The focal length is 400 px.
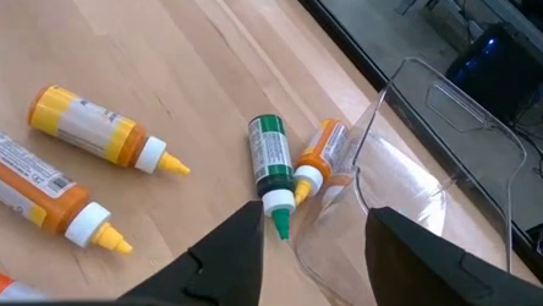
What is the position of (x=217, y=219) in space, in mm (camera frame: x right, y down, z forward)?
(-45, 55, 329)

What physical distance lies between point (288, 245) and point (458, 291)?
292 mm

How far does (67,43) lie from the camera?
364 millimetres

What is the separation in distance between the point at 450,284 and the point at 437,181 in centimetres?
47.8

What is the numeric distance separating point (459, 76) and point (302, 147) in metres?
2.735

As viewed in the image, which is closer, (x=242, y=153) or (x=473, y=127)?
(x=242, y=153)

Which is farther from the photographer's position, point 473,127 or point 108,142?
point 473,127

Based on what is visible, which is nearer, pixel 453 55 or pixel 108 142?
pixel 108 142

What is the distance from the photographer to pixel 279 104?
0.450 meters

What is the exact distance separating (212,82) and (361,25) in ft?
8.274

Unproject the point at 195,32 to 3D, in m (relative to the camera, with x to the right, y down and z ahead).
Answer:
(-0.087, -0.138, 0.455)

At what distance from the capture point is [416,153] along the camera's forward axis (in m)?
0.517

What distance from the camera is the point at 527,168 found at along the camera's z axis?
246.7 centimetres

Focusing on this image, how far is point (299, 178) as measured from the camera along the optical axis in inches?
14.40

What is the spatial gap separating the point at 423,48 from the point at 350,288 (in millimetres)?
2965

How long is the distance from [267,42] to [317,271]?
300 mm

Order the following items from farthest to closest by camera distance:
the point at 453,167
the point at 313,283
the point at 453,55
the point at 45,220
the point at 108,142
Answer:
the point at 453,55 → the point at 453,167 → the point at 313,283 → the point at 108,142 → the point at 45,220

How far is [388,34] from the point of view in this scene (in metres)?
2.806

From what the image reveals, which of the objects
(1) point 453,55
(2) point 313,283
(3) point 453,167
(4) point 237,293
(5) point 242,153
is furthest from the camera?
(1) point 453,55

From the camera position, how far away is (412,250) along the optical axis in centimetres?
7.4

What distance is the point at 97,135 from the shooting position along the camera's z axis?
29.2 centimetres

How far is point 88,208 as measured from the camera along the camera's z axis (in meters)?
0.255

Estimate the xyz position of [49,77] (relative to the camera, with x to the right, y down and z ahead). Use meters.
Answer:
(-0.185, -0.063, 0.333)
